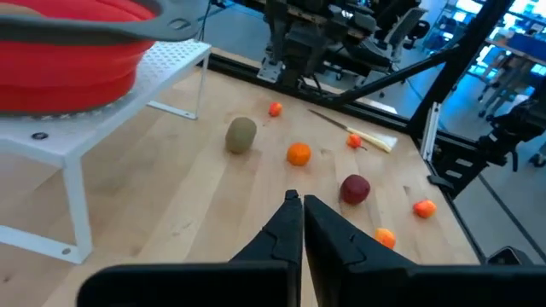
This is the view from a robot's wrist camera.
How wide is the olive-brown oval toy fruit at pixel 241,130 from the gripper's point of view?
~4.3 centimetres

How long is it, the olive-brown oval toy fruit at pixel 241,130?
~6.5 centimetres

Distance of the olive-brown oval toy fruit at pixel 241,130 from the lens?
~45.5 centimetres

